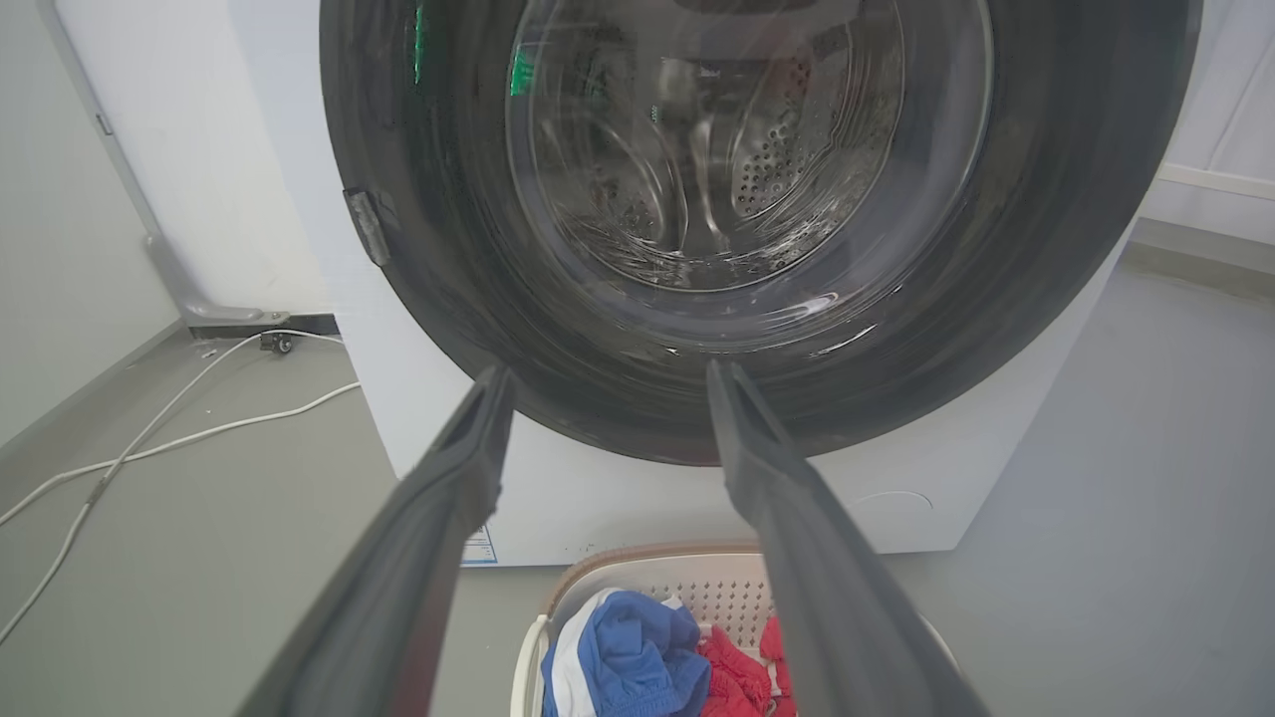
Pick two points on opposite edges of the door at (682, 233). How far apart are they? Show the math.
Real span ≈ 48.1 cm
Opposite edges: (360, 233), (1121, 233)
Apparent span = 1121 - 360 = 761 px
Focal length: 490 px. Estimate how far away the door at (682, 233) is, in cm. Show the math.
Depth = focal length * real span / apparent span = 490 * 48.1 / 761 = 31.0 cm
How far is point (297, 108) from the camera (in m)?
0.292
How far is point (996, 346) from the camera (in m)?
0.347
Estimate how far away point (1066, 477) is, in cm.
67.7
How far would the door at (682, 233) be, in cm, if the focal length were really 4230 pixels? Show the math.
Depth = focal length * real span / apparent span = 4230 * 48.1 / 761 = 267.4 cm
